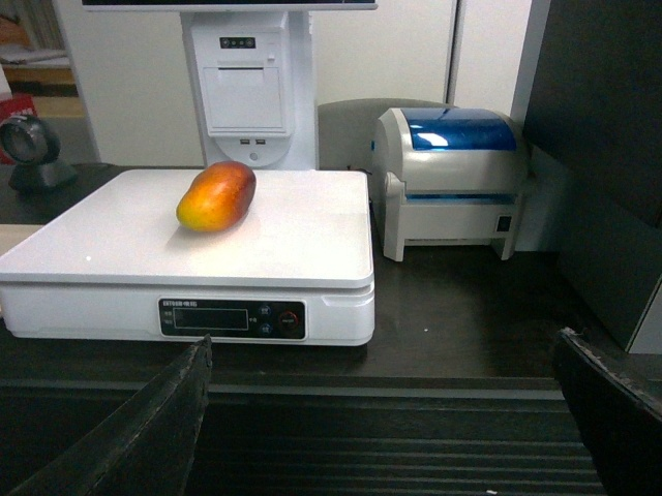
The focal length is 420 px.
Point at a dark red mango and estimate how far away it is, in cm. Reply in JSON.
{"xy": [217, 196], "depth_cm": 40.7}
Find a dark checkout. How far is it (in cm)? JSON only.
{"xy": [465, 310], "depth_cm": 46.6}
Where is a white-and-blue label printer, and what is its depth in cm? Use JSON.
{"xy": [450, 175], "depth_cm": 49.3}
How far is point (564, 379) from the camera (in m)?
0.094
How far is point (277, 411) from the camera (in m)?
0.402
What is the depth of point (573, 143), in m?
0.394
